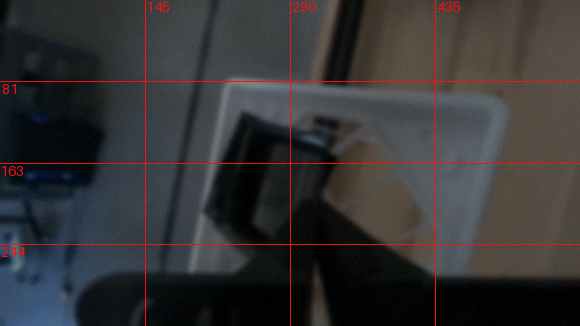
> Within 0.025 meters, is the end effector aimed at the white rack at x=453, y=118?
no
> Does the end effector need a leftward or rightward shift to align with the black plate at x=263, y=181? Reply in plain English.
The side of the gripper that the black plate at x=263, y=181 is on is the left.
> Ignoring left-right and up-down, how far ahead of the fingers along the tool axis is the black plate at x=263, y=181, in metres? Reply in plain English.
The gripper's remaining advance to be level with the black plate at x=263, y=181 is 0.035 meters.
